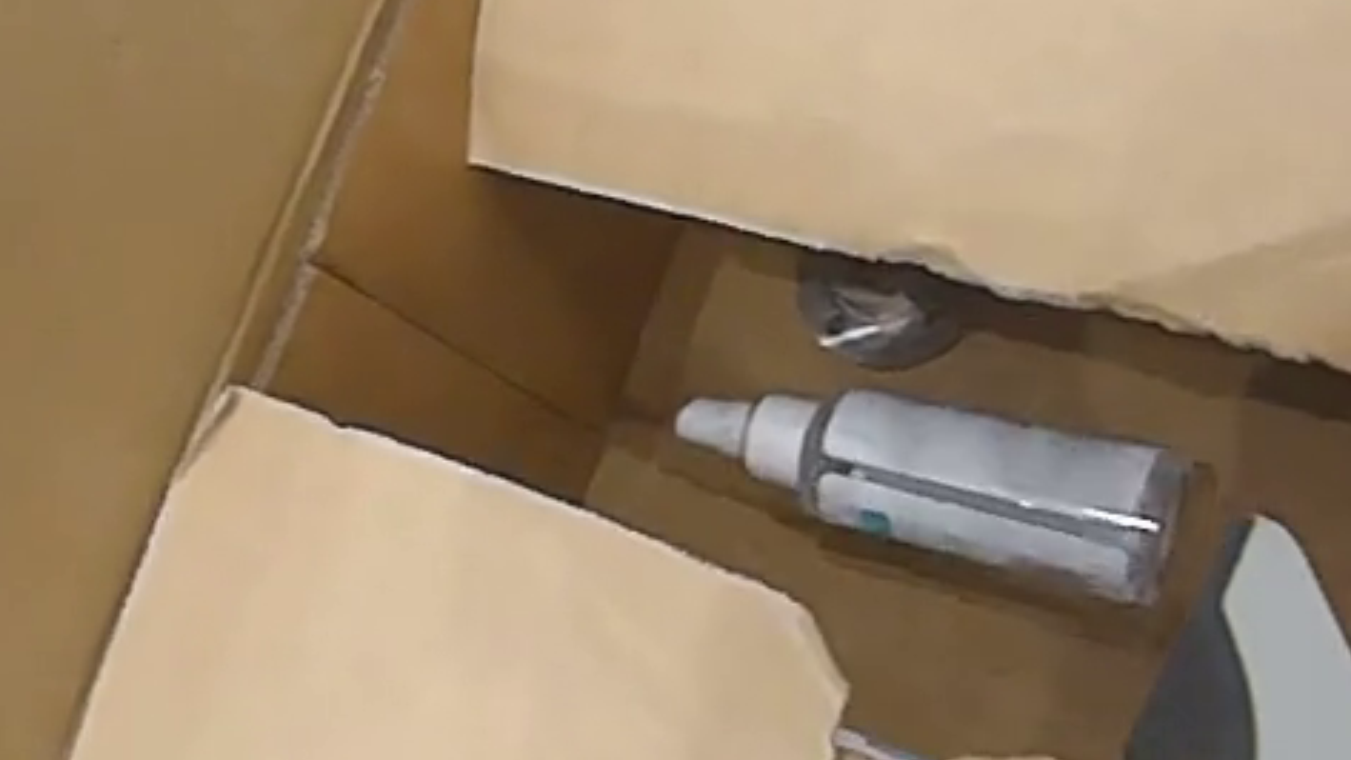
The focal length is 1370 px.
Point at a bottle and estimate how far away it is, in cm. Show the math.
Location: (958, 492)
Endpoints: (910, 547), (938, 407)
Size in the image = sqrt((938 - 910)^2 + (547 - 407)^2) = 143 px
Physical size: about 3.4 cm
Depth = focal length * physical size / size in the image = 1370 * 3.4 / 143 = 32.6 cm
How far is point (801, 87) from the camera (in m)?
0.283
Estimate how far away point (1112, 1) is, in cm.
25.0
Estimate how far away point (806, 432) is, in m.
0.343
